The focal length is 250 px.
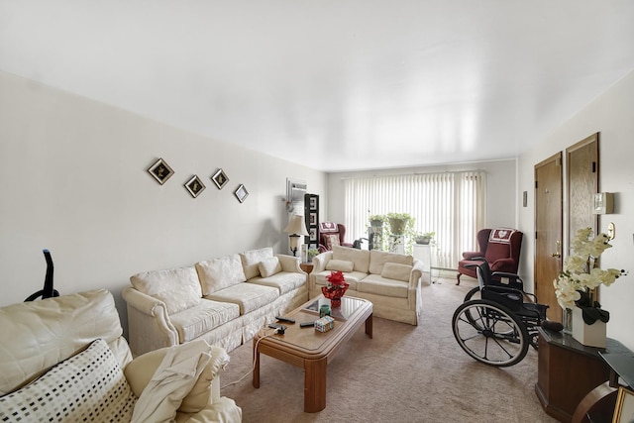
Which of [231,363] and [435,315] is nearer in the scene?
[231,363]

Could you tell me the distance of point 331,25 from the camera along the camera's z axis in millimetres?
1391

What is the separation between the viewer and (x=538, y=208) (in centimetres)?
369

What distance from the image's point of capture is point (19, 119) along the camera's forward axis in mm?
1966

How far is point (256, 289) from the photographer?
125 inches

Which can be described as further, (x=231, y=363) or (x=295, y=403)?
(x=231, y=363)

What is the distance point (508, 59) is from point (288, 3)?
150 cm

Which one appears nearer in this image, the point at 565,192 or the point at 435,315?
the point at 565,192

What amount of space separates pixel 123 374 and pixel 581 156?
4153 mm

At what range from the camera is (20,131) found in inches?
77.6

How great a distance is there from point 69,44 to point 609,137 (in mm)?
4015

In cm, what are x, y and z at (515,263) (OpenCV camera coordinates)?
(322, 83, 407)

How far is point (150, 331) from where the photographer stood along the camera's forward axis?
2.22m

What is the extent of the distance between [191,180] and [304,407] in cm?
279

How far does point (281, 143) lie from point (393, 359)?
314 cm

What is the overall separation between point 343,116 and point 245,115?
1.07 meters

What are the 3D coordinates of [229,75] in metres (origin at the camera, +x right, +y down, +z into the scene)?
(-0.67, -1.04, 1.93)

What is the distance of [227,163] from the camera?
3822mm

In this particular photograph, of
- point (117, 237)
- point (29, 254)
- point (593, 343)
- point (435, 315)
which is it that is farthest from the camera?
point (435, 315)

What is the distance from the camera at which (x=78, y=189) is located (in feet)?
7.46

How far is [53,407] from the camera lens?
1.05 metres

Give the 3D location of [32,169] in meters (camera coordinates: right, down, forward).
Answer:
(-2.29, -0.34, 2.03)

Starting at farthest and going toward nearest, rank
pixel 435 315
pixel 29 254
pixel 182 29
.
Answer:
pixel 435 315 > pixel 29 254 > pixel 182 29
